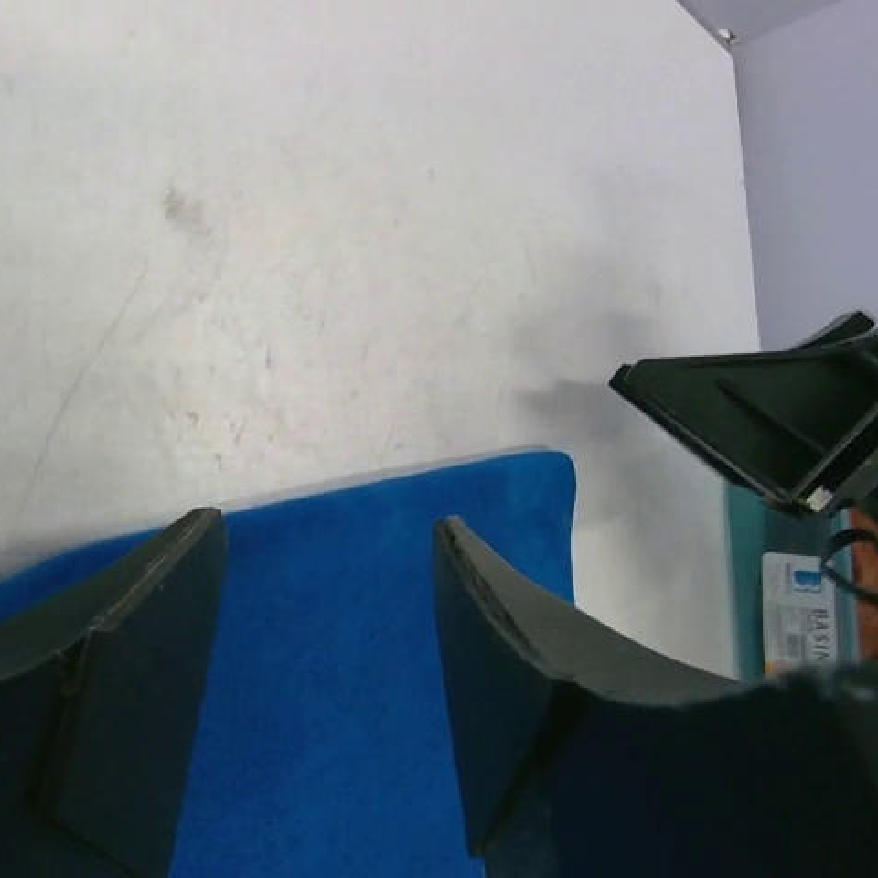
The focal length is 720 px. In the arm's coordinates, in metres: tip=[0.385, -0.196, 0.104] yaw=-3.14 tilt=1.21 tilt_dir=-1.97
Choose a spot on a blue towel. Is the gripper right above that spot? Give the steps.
Blue towel: pixel (322, 769)
Going straight down, the gripper lands at: (117, 535)
Gap right in the picture ~ 0.083 m
Gap up in the picture ~ -0.080 m
Picture right, in the arm's axes = (cos(yaw), sin(yaw)) = (cos(-3.14), sin(-3.14)) = (-1.000, -0.002)
Picture up, in the arm's axes = (-sin(yaw), cos(yaw)) = (0.002, -1.000)
Move = gap right * picture right + gap up * picture up = 0.083 * (-1.000, -0.002) + (-0.080) * (0.002, -1.000) = (-0.083, 0.080) m
New position = tip + move = (0.385, -0.196) + (-0.083, 0.080) = (0.302, -0.116) m
Length of the move = sqrt((-0.083)**2 + 0.080**2) = 0.115 m
Lined up (within 0.02 m)? 0.115 >= 0.02, so no
